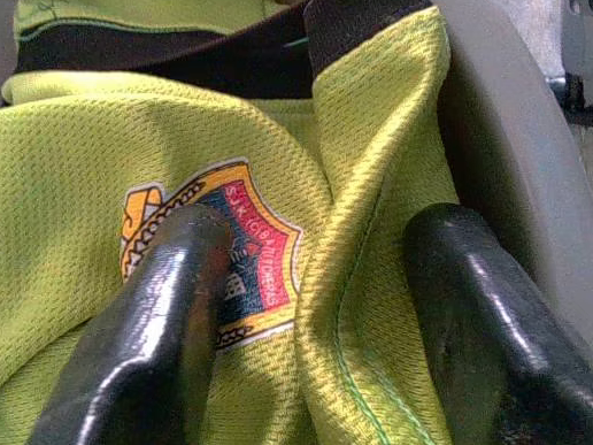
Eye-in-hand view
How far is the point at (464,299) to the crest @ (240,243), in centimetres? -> That's roughly 5 cm.
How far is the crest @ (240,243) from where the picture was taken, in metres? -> Roughly 0.11 m from the viewpoint.
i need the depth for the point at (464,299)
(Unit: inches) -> It's 3 in away.
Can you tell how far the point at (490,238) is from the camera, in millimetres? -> 84 mm from the camera.
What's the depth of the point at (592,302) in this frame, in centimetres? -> It's 9 cm away.
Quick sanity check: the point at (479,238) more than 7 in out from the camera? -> No
